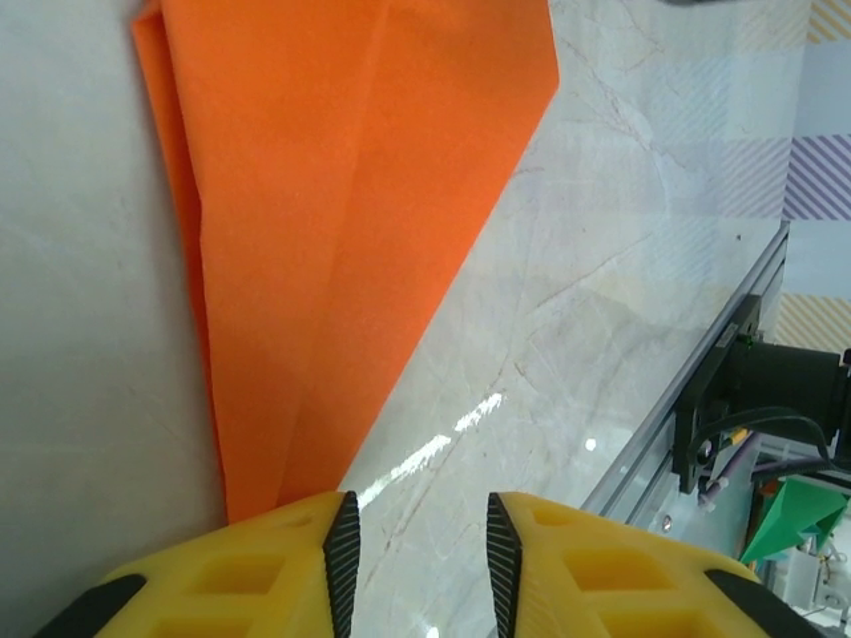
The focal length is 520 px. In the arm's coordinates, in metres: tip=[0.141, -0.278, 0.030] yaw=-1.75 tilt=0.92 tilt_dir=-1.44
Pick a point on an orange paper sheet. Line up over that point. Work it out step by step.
Orange paper sheet: at (343, 140)
Going straight down, the gripper lands at: (356, 488)
Gap right in the picture ≈ -0.005 m
Gap up in the picture ≈ 0.065 m
Picture right, in the arm's axes = (cos(yaw), sin(yaw)) = (cos(-1.75), sin(-1.75)) = (-0.178, -0.984)
Picture up, in the arm's axes = (-sin(yaw), cos(yaw)) = (0.984, -0.178)
Move = gap right × picture right + gap up × picture up = -0.005 × (-0.178, -0.984) + 0.065 × (0.984, -0.178) = (0.065, -0.007) m
Target = tip + move = (0.141, -0.278) + (0.065, -0.007) = (0.206, -0.285) m
Length of the move = √(0.065² + (-0.007)²) = 0.065 m
Lined up to begin with (within 0.02 m)? 0.065 ≥ 0.02, so no
